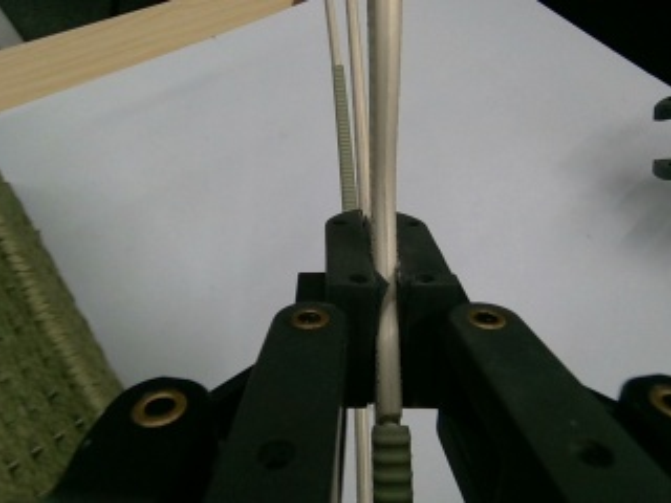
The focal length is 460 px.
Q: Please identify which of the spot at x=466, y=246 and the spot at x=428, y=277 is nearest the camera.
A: the spot at x=428, y=277
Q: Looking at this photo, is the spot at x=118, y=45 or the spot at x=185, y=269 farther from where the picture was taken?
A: the spot at x=118, y=45
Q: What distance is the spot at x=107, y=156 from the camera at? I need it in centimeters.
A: 35.5 centimetres
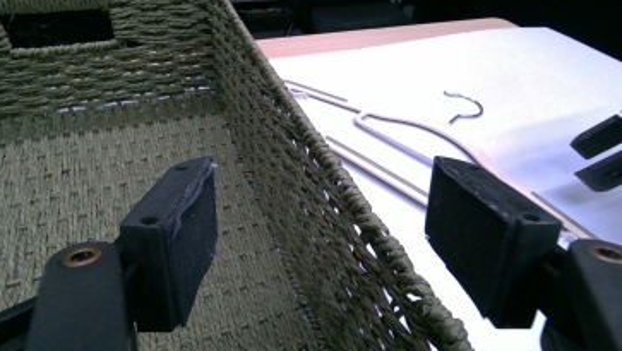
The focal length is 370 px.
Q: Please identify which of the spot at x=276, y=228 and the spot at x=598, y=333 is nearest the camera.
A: the spot at x=598, y=333
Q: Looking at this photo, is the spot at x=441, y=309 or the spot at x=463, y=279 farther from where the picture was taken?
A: the spot at x=441, y=309
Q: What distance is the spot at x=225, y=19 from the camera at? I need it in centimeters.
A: 29.9 centimetres
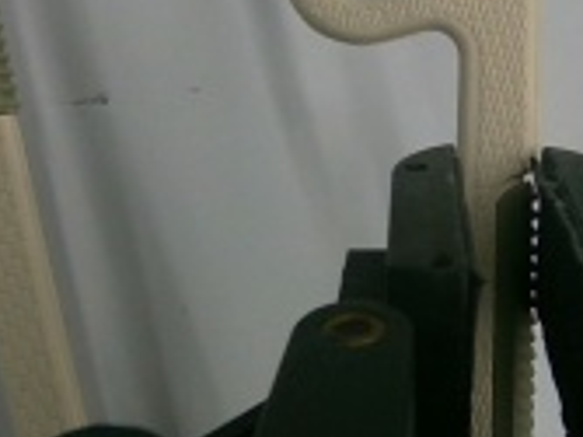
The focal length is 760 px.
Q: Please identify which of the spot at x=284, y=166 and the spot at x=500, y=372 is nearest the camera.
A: the spot at x=500, y=372
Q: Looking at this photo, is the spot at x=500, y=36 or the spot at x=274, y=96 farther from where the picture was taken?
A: the spot at x=274, y=96
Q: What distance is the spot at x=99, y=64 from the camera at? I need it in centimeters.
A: 14.8 centimetres
